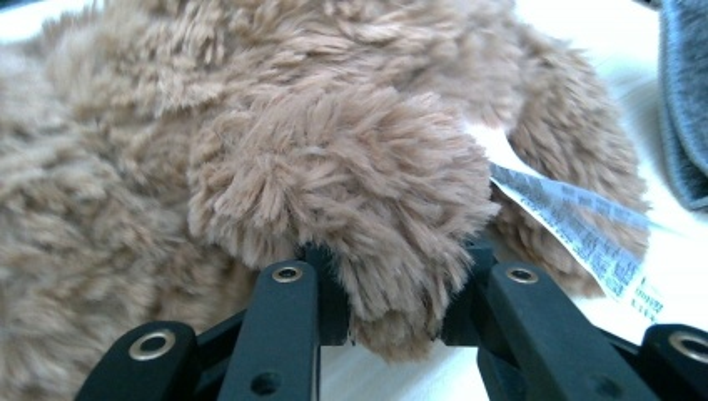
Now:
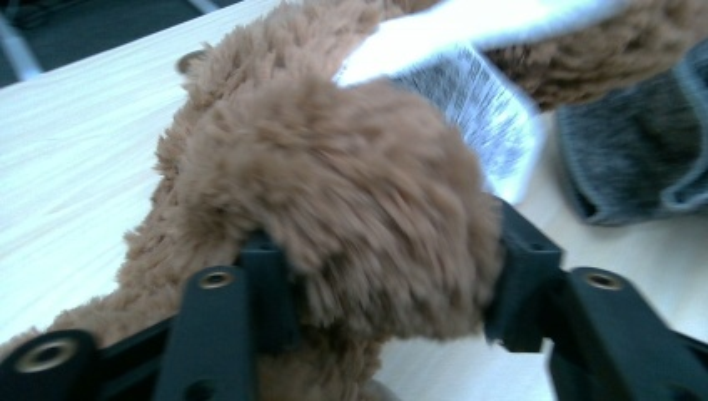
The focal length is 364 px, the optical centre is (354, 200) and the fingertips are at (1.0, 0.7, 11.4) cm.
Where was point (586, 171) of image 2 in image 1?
[700, 139]
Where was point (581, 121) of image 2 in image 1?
[700, 79]
